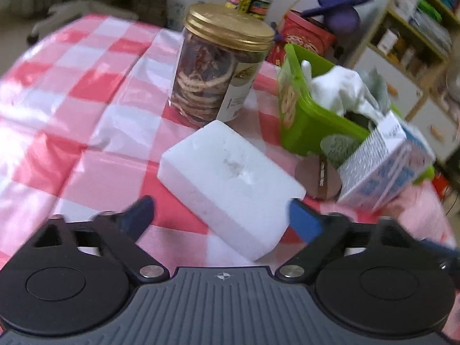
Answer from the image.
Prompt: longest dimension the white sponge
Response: 99 mm

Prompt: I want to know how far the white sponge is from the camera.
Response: 166 mm

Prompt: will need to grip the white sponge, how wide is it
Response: 69 mm

